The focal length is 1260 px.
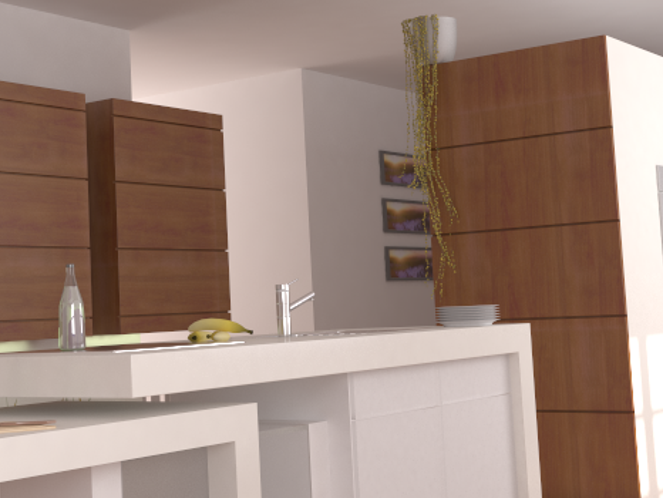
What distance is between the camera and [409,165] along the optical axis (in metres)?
9.55

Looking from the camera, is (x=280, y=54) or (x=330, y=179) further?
(x=330, y=179)

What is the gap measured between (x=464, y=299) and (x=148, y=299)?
1.67 meters

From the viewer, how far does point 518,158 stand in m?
5.69

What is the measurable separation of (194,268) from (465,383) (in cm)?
275

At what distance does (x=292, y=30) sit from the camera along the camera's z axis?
728cm

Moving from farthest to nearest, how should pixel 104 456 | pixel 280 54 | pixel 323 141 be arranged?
1. pixel 323 141
2. pixel 280 54
3. pixel 104 456

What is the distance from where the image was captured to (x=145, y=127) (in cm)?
654

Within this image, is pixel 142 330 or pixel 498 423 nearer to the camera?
pixel 498 423

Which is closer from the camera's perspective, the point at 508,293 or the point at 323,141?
the point at 508,293

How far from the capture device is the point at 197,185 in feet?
22.5

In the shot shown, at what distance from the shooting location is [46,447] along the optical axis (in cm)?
273

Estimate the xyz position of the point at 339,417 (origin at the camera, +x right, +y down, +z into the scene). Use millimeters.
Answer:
(21, 499, 3793)

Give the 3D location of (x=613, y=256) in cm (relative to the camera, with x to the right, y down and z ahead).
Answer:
(119, 3, 545)

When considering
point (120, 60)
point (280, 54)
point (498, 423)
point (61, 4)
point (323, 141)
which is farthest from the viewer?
point (323, 141)

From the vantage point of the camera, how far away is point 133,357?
9.59ft

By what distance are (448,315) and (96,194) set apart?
8.17 ft

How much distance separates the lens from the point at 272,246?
856 centimetres

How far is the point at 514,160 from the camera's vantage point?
570 centimetres

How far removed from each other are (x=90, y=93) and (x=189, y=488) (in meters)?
3.87

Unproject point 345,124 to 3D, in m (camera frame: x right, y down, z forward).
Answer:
(0.09, -0.88, 8.85)

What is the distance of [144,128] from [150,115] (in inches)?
3.4

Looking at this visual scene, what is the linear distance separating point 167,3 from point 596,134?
2.35 meters
